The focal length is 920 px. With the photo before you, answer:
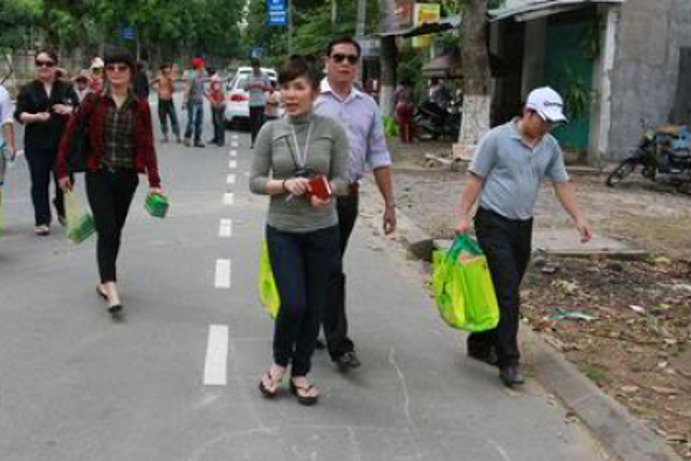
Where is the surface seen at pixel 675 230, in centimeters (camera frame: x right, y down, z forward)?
(381, 0, 1074)

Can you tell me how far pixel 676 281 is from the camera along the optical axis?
26.5ft

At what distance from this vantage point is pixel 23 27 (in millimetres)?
49835

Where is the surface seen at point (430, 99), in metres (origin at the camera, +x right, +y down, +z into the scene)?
(2.24, -3.44, 24.36)

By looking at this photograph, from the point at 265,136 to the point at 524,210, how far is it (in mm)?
1615

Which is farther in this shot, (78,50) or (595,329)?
(78,50)

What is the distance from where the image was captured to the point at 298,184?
4397 millimetres

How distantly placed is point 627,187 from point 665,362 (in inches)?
381

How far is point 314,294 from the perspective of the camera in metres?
4.77

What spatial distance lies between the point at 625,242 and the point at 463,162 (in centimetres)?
728

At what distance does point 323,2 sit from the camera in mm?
59652

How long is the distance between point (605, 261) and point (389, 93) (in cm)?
1640

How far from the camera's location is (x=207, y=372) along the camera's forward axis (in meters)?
5.21

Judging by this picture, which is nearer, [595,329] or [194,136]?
[595,329]

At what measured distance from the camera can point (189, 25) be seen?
251ft

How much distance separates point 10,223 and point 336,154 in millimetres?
6037

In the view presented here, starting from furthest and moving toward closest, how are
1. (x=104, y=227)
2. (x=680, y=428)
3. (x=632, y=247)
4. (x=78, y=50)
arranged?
(x=78, y=50), (x=632, y=247), (x=104, y=227), (x=680, y=428)

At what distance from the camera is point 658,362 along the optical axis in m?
5.92

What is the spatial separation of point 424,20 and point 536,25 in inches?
507

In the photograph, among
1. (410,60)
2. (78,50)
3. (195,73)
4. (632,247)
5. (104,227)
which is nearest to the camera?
(104,227)

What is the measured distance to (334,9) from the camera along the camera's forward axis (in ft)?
135

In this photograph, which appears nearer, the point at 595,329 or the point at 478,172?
the point at 478,172

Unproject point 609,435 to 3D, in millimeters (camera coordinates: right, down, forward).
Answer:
(1318, 1025, 4656)
